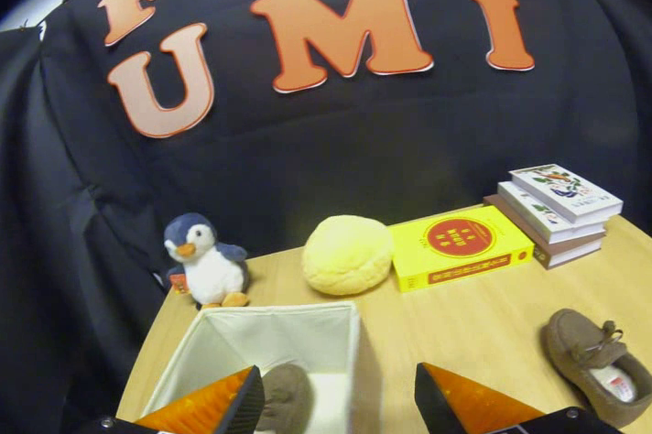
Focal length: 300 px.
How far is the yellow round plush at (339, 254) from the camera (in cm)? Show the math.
Actual span ~ 15.0 cm
Endpoints: (304, 249), (391, 262)
Span in the image = sqrt((391 - 304)**2 + (262 - 249)**2) = 88 px
Distance from the camera = focal length * actual span / span in the image = 300 * 15.0 / 88 = 51.1 cm
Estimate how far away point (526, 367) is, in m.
0.310
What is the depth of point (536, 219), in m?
0.496
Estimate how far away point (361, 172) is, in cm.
70.1
